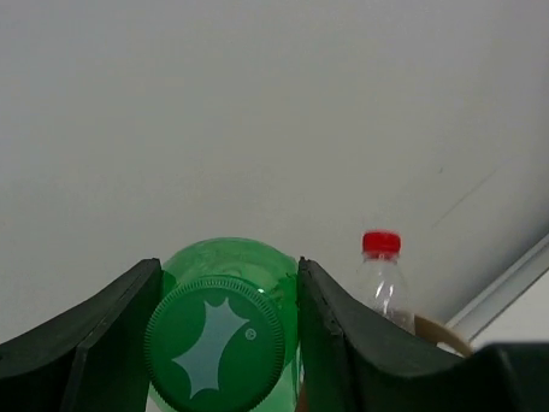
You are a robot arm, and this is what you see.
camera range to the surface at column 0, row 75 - 335 millimeters
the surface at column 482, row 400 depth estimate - 40 millimeters
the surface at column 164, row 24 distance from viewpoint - 385 millimeters
